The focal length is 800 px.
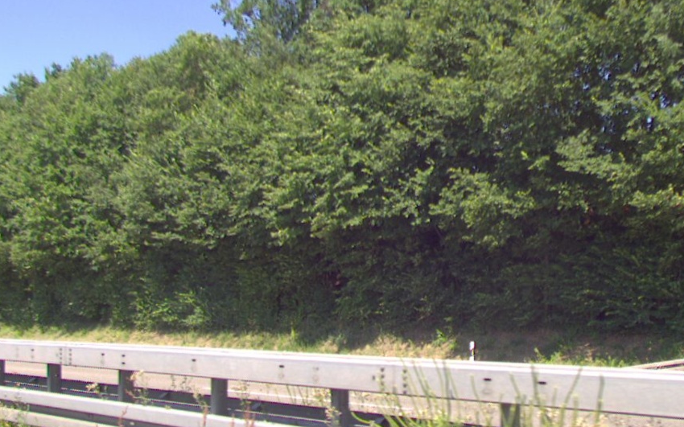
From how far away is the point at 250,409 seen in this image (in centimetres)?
1314

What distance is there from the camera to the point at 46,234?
50.7m

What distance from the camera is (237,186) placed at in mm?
38577

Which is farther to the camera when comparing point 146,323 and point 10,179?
point 10,179

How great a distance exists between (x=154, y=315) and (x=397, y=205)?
19.8 metres

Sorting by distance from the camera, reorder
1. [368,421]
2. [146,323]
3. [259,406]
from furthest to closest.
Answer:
[146,323] > [259,406] > [368,421]

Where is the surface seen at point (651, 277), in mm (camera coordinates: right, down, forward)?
(10210, 2040, 25795)

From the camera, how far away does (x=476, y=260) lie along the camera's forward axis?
31.5 meters

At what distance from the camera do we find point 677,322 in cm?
2547

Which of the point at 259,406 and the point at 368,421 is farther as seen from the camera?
the point at 259,406

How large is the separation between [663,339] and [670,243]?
10.9 feet

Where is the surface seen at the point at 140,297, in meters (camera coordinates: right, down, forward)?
(-11.77, 4.88, 47.80)

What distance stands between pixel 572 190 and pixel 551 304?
5.18m

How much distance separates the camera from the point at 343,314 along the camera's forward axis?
3574cm

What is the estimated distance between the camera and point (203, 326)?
42.8 m

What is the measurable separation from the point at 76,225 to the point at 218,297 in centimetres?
1261

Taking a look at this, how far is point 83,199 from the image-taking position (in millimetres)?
50117

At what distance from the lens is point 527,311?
29623 mm

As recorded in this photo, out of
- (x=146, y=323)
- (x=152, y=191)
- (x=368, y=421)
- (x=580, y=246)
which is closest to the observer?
(x=368, y=421)

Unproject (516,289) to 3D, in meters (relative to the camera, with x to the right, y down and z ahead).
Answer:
(6.90, 2.92, 31.16)

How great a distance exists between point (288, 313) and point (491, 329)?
12.0 m

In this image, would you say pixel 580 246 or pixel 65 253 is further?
pixel 65 253

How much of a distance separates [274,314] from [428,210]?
1170 cm
